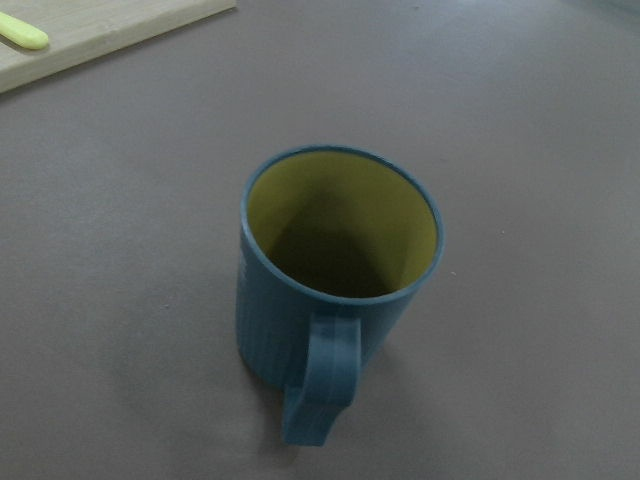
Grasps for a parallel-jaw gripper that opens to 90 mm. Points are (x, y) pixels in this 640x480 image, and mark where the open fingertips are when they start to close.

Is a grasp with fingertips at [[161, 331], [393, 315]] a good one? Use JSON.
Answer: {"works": false, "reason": "finger_hits_object"}

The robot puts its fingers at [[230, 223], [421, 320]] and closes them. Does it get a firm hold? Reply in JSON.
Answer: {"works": true}

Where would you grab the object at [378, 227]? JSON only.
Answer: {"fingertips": [[237, 214], [413, 329]]}

